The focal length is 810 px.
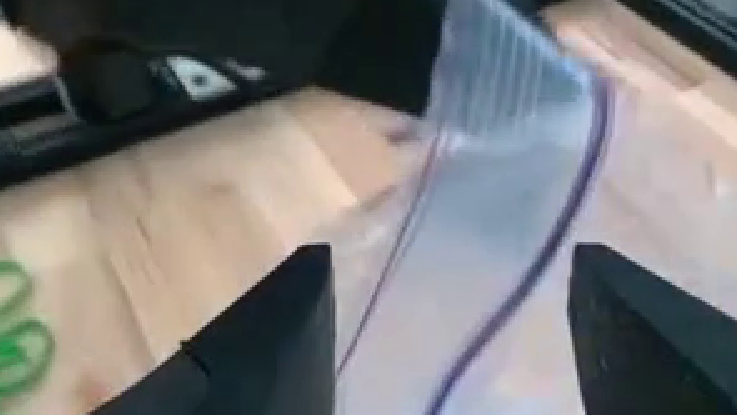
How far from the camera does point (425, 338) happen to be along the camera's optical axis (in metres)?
0.386

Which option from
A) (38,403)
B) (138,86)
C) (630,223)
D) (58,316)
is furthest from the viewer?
(138,86)

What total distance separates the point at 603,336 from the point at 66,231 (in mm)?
389

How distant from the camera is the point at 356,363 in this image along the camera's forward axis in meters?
0.378

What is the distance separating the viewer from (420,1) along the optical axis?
112mm

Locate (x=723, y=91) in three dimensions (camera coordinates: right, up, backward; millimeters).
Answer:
(232, 76, -516)

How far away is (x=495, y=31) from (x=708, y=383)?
59mm

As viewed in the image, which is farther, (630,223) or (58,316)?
(630,223)

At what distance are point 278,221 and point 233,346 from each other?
36.7cm

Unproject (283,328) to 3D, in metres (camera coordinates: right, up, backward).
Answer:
(-0.008, -0.011, -0.079)

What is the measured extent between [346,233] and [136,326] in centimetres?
11.4

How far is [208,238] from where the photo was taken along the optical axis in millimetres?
433

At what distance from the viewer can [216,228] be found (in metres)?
0.437

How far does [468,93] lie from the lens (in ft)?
0.396

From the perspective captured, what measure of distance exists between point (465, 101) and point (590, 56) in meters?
0.453

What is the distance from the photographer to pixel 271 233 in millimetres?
435

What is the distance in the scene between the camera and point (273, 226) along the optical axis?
0.438 metres

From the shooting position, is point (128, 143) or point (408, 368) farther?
point (128, 143)

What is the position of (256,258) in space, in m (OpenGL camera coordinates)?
(-0.057, -0.025, -0.422)

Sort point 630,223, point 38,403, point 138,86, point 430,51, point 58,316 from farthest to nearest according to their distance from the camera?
point 138,86
point 630,223
point 58,316
point 38,403
point 430,51

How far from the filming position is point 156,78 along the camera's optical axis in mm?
482

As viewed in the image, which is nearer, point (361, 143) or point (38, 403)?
point (38, 403)

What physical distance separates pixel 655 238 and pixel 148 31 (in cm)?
35.7
